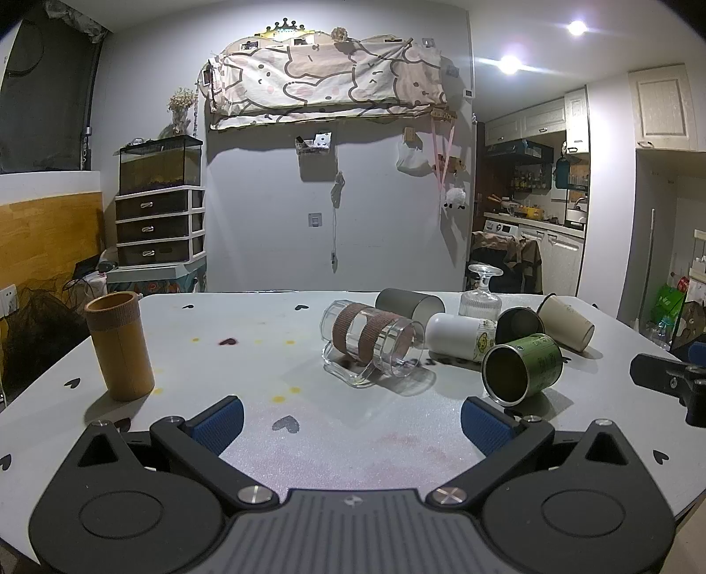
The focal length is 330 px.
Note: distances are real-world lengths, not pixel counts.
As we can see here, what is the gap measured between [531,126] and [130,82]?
2916 mm

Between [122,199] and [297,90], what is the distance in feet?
2.58

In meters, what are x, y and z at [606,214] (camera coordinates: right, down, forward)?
(1.557, -0.657, 1.483)

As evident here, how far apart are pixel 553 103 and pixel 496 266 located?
1.74 metres

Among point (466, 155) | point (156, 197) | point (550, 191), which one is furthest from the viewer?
point (550, 191)

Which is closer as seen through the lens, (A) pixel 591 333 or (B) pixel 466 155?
(A) pixel 591 333

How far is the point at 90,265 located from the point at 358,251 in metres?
1.17

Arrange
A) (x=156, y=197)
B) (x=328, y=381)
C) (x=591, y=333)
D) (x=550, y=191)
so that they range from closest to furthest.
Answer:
(x=328, y=381) < (x=591, y=333) < (x=156, y=197) < (x=550, y=191)

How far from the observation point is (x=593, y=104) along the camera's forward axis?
4.364 feet

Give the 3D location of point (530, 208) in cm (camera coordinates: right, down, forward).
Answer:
(167.3, -107.1, 263.4)

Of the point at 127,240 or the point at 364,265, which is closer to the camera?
the point at 127,240

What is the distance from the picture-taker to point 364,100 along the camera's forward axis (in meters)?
1.07

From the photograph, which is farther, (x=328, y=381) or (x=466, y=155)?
(x=466, y=155)

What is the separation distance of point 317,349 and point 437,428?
0.23 m

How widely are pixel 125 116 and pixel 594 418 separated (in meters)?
1.80

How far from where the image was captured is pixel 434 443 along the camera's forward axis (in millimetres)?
299

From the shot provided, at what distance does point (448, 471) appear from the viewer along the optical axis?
0.26 m

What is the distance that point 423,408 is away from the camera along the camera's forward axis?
355 millimetres

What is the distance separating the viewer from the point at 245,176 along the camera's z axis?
1.18 m

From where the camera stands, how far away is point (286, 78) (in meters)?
1.02

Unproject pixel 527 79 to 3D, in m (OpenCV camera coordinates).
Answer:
(1.220, -1.694, 1.577)

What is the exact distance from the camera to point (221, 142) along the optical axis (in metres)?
1.11

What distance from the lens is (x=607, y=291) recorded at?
155.1 centimetres
